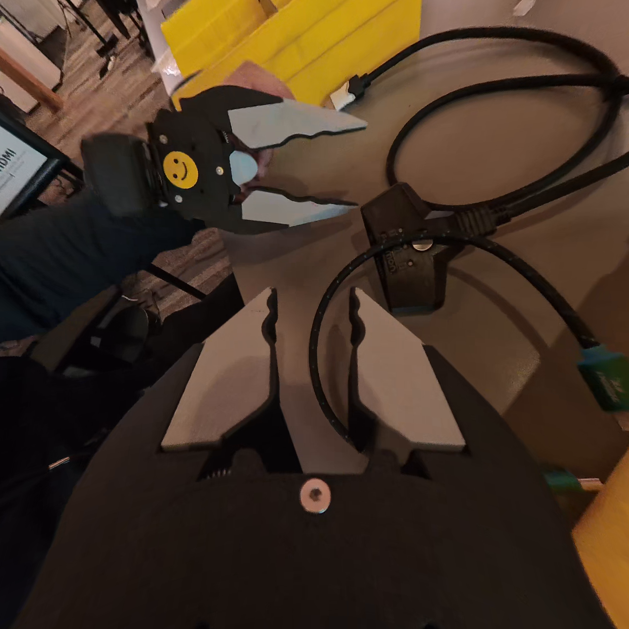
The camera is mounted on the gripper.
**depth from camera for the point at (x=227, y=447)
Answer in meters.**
Looks like 0.063 m.

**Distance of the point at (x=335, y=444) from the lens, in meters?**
Depth: 0.199 m.

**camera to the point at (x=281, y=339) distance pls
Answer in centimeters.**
Depth: 24.7 cm.

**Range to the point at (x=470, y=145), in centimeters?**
24.0 cm, roughly.

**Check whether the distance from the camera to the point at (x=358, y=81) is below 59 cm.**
Yes

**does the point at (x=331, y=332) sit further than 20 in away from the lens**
No

